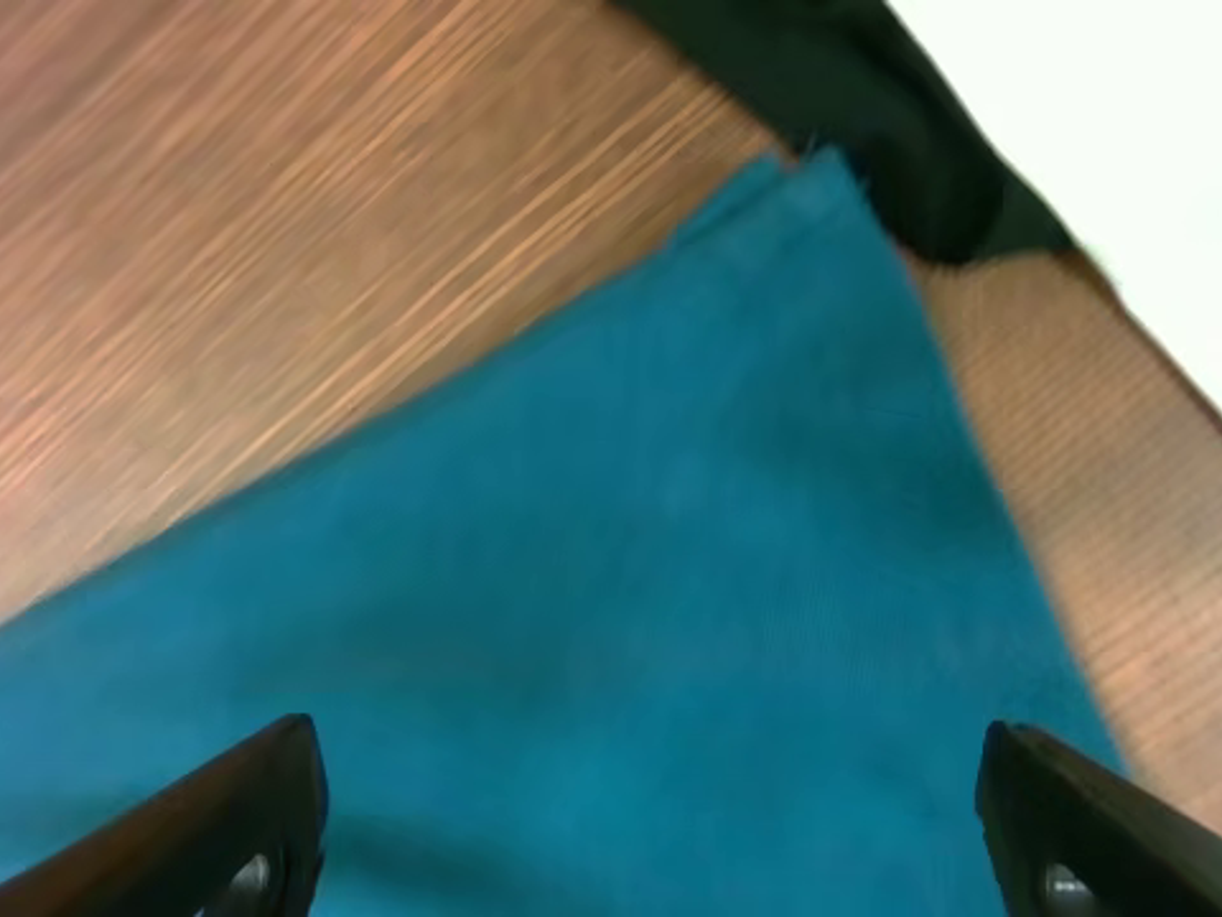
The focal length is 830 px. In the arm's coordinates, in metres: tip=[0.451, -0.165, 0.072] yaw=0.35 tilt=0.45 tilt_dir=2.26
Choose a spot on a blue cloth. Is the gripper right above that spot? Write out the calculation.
Blue cloth: pixel (635, 599)
Going straight down, the gripper lands at: (730, 623)
Gap right in the picture ≈ -0.021 m
Gap up in the picture ≈ 0.004 m
Picture right, in the arm's axes = (cos(yaw), sin(yaw)) = (cos(0.35), sin(0.35)) = (0.939, 0.343)
Picture up, in the arm's axes = (-sin(yaw), cos(yaw)) = (-0.343, 0.939)
Move = gap right × picture right + gap up × picture up = -0.021 × (0.939, 0.343) + 0.004 × (-0.343, 0.939) = (-0.021, -0.003) m
Goal = tip + move = (0.451, -0.165) + (-0.021, -0.003) = (0.430, -0.168) m
Length of the move = √((-0.021)² + (-0.003)²) = 0.021 m
Lined up (within 0.02 m)? 0.021 ≥ 0.02, so no
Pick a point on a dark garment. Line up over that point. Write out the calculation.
Dark garment: pixel (821, 62)
Going straight down, the gripper lands at: (730, 623)
Gap right in the picture ≈ 0.017 m
Gap up in the picture ≈ 0.111 m
Picture right, in the arm's axes = (cos(yaw), sin(yaw)) = (cos(0.35), sin(0.35)) = (0.939, 0.343)
Picture up, in the arm's axes = (-sin(yaw), cos(yaw)) = (-0.343, 0.939)
Move = gap right × picture right + gap up × picture up = 0.017 × (0.939, 0.343) + 0.111 × (-0.343, 0.939) = (-0.022, 0.110) m
Goal = tip + move = (0.451, -0.165) + (-0.022, 0.110) = (0.429, -0.055) m
Length of the move = √((-0.022)² + 0.110²) = 0.112 m
Lined up to begin with (within 0.02 m)? 0.112 ≥ 0.02, so no
